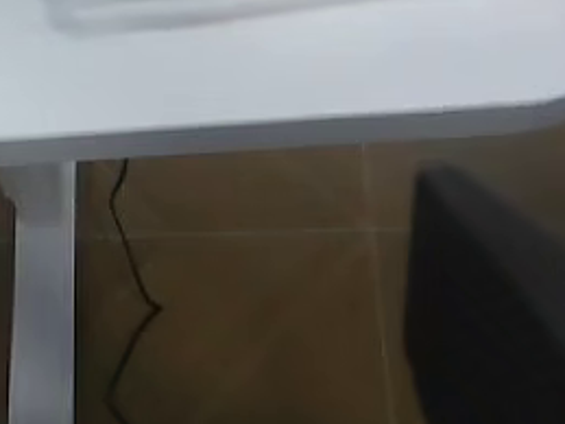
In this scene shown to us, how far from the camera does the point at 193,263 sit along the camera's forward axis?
1.208 metres

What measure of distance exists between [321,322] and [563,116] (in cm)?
89.3

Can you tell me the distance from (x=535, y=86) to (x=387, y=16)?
0.143 feet

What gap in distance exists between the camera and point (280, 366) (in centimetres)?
116.5

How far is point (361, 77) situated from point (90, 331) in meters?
0.930

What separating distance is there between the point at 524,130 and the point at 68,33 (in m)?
0.131

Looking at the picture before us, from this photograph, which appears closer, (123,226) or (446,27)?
(446,27)

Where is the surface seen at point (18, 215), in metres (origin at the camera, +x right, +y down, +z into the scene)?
(-0.300, 0.006, 1.209)

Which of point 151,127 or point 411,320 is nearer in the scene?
point 411,320

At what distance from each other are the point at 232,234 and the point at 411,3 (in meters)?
0.929

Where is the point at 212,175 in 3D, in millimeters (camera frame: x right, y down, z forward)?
(-80, -41, 1248)

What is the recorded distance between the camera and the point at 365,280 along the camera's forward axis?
120.1 centimetres

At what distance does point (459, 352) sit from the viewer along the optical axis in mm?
110

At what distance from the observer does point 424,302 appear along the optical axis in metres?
0.120

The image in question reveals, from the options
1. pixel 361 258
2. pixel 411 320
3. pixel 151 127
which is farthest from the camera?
pixel 361 258

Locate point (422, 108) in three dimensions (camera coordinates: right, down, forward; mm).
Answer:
(37, -28, 290)

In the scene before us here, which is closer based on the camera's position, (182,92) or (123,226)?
(182,92)

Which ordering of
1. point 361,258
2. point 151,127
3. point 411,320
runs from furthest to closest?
1. point 361,258
2. point 151,127
3. point 411,320

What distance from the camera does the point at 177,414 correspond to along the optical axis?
114.6 cm

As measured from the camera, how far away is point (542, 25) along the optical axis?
299mm

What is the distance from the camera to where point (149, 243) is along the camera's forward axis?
3.994 ft

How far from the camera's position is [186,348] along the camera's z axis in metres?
1.172

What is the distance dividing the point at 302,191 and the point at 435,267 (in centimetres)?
112.7
